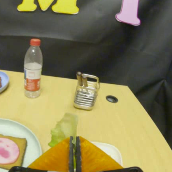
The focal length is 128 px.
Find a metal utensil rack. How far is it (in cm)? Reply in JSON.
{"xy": [86, 93], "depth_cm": 44.9}
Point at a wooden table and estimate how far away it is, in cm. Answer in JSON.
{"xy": [140, 136], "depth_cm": 35.5}
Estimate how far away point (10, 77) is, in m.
0.587
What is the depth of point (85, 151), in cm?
10.5
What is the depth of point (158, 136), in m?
0.350
